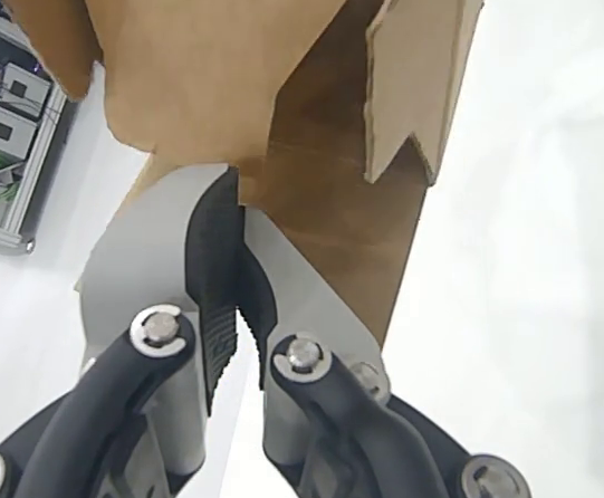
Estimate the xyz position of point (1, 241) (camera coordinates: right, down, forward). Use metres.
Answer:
(-1.640, -0.032, 2.737)

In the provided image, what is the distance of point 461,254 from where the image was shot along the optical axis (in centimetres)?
50.3

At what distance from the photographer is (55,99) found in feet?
9.447

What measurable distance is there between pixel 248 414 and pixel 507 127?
402mm

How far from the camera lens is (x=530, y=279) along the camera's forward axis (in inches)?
18.00

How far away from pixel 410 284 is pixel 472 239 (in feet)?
0.234

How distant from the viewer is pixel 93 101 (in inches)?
113.90

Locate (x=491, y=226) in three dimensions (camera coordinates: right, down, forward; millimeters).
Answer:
(166, -21, 491)

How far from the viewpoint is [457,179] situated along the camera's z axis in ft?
1.726

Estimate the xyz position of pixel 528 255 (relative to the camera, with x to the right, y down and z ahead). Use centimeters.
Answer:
(18.5, 0.5, 46.3)

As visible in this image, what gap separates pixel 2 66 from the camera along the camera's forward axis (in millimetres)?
2821

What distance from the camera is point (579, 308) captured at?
1.401ft

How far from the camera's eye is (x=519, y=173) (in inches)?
19.23

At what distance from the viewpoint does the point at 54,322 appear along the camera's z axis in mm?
2429
